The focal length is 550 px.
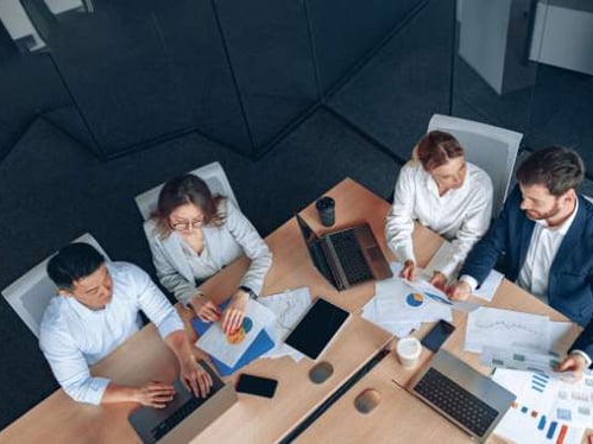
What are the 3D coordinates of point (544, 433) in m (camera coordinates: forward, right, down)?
(1.74, 0.78, 0.67)

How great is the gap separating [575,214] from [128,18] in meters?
3.72

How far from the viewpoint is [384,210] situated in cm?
256

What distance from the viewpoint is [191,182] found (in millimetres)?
2274

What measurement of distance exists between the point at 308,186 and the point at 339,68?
1.23 meters

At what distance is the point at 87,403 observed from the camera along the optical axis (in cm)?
205

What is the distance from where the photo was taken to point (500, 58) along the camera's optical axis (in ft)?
12.3

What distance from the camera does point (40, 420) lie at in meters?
2.04

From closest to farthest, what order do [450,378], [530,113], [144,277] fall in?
[450,378] → [144,277] → [530,113]

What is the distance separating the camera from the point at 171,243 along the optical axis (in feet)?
7.99

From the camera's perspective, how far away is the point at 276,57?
4.22 metres

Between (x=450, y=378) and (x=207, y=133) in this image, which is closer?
(x=450, y=378)

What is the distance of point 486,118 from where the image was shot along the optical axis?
13.1 ft

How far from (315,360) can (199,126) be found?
2864 mm

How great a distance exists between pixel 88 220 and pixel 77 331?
1.99 meters

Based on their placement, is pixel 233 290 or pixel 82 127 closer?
pixel 233 290

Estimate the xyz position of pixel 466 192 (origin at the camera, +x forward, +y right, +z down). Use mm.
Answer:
(2362, 729, -125)

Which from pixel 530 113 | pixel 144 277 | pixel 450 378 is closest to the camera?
pixel 450 378

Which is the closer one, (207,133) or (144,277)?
(144,277)

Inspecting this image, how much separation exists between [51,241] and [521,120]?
3.42m

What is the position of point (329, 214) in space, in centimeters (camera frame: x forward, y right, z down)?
(248, 15, -3)

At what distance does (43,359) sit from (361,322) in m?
2.02

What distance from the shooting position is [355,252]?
237cm
